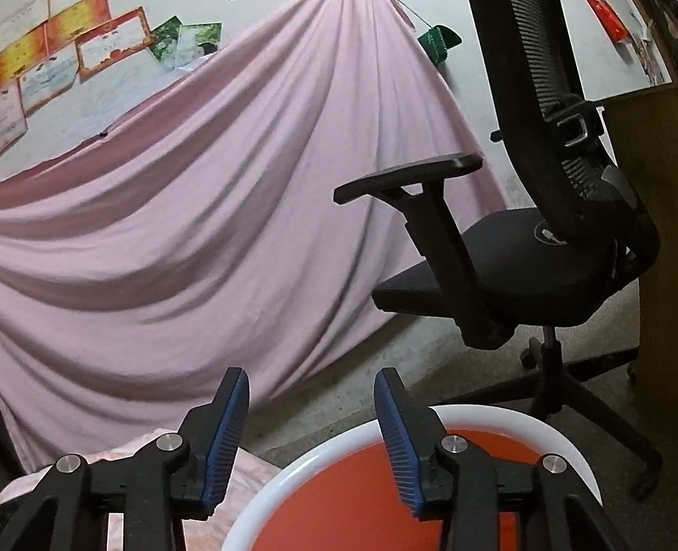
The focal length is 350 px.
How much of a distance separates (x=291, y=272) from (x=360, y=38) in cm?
80.9

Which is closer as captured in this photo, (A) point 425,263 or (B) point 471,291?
(B) point 471,291

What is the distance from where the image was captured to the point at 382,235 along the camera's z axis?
40.53 inches

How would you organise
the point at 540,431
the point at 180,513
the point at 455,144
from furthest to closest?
the point at 455,144 > the point at 540,431 > the point at 180,513

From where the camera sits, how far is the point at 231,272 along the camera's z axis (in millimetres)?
954

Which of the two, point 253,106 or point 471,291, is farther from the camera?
point 253,106

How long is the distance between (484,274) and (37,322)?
45.77 inches

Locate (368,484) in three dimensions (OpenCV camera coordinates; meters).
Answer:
(0.033, 0.204, 0.301)

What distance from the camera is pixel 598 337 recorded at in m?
0.884

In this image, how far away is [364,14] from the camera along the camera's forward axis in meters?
0.965

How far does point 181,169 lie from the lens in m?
0.900

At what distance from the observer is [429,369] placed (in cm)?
121.1

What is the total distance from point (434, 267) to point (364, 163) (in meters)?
0.630

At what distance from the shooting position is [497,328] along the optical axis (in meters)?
0.443

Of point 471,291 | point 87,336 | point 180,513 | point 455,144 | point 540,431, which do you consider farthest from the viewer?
point 455,144

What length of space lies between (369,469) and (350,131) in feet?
3.038

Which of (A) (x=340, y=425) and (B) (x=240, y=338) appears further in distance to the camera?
(A) (x=340, y=425)

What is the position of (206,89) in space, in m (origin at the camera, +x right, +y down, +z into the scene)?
(-0.381, -0.561, 0.887)

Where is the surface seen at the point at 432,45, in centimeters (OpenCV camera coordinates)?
(33.0, -76.4, 95.5)

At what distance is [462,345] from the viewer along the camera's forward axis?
1.239 meters

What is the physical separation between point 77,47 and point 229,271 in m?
1.014

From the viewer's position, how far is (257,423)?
1068 millimetres

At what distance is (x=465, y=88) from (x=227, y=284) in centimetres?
108.3
